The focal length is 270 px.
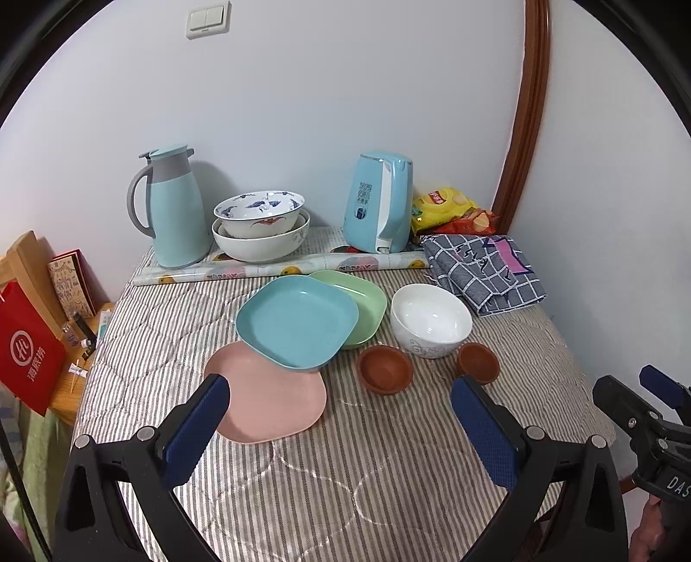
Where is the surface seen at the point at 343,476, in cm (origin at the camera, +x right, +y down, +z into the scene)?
(0.3, 18.9, 24.2)

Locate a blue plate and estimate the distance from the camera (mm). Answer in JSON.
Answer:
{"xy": [298, 320], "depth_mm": 353}

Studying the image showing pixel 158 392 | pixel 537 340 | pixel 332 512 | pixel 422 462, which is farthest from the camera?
pixel 537 340

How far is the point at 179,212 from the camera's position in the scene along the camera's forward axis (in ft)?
1.337

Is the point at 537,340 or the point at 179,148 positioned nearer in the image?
the point at 179,148

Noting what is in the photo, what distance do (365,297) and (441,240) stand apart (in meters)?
0.204

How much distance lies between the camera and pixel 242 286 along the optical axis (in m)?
0.449

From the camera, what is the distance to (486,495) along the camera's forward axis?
0.217 metres

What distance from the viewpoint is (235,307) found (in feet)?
1.351

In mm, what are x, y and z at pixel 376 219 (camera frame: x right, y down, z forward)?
(68, -156, 489)

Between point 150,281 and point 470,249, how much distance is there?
25.42 inches

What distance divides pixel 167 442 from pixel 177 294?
1.449 feet

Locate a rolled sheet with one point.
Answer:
(281, 270)

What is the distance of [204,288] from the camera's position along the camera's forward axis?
1.428 feet

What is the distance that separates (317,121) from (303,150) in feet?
0.237

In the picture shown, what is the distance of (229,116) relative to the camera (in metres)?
0.417

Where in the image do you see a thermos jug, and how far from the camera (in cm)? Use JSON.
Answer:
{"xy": [173, 208], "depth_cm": 39.6}

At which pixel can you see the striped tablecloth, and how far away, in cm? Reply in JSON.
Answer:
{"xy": [346, 476], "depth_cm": 24.3}

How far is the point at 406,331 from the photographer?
1.072 ft

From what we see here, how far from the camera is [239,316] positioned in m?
0.326

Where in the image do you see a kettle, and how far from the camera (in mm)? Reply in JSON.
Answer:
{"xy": [382, 203], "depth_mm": 467}

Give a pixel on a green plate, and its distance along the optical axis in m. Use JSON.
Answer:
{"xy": [367, 298], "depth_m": 0.432}

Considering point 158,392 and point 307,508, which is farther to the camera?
point 158,392
